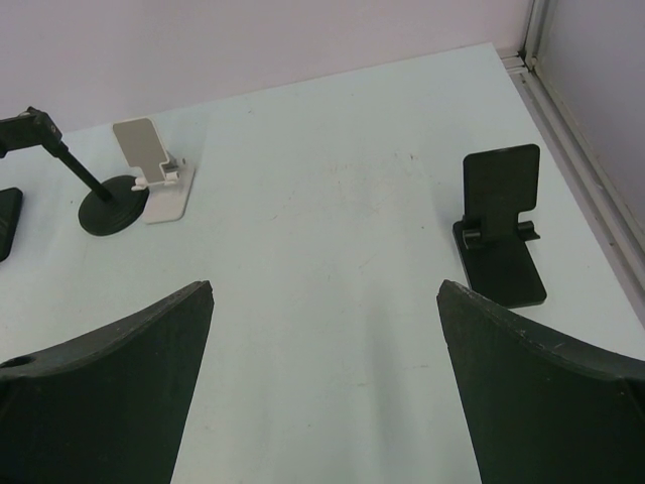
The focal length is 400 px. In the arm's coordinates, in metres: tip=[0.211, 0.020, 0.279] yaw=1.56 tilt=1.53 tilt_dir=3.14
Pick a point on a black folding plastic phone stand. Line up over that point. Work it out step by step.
Black folding plastic phone stand: at (500, 176)
Spot straight below the gripper: (390, 432)
Error right in the image ≈ 0.131 m
Error up in the image ≈ 0.190 m
Image right, in the arm's axes = (cos(yaw), sin(yaw)) = (cos(1.56), sin(1.56)) = (0.011, 1.000)
Image up, in the arm's axes = (-sin(yaw), cos(yaw)) = (-1.000, 0.011)
Move = error right × image right + error up × image up = 0.131 × (0.011, 1.000) + 0.190 × (-1.000, 0.011) = (-0.189, 0.133) m
New position = tip + move = (0.211, 0.020) + (-0.189, 0.133) = (0.022, 0.153) m
Distance to move = √((-0.189)² + 0.133²) = 0.231 m
Lined up to begin with (within 0.02 m)? 0.231 ≥ 0.02, so no
